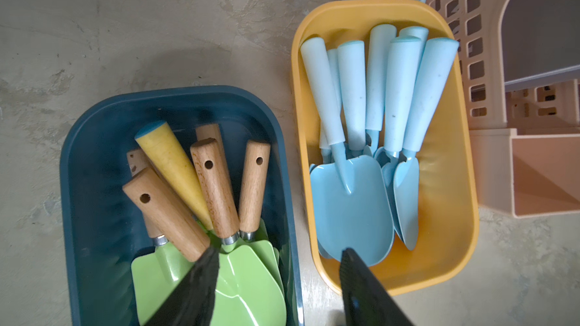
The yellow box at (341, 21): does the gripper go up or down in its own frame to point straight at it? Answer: Up.
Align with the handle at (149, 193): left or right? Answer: Left.
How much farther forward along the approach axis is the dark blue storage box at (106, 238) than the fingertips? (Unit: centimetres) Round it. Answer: 7cm.
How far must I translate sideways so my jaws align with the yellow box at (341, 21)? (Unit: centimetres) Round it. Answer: 5cm right.
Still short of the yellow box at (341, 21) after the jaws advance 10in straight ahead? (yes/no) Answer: No.
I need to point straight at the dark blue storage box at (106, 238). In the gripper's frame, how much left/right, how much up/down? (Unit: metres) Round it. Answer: 0.15m left, 0.07m down.
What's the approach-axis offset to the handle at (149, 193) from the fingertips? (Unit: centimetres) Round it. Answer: 6cm.
